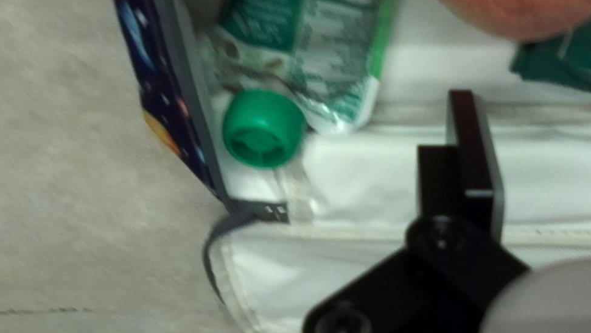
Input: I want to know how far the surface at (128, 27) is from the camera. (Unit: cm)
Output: 21.4 cm
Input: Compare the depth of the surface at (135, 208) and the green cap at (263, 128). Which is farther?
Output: the surface at (135, 208)
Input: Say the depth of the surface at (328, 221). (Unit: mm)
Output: 309 mm
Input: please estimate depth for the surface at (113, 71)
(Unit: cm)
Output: 32.0 cm
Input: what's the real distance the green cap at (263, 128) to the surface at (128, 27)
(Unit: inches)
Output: 2.4 in
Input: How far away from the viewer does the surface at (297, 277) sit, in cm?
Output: 35.9 cm
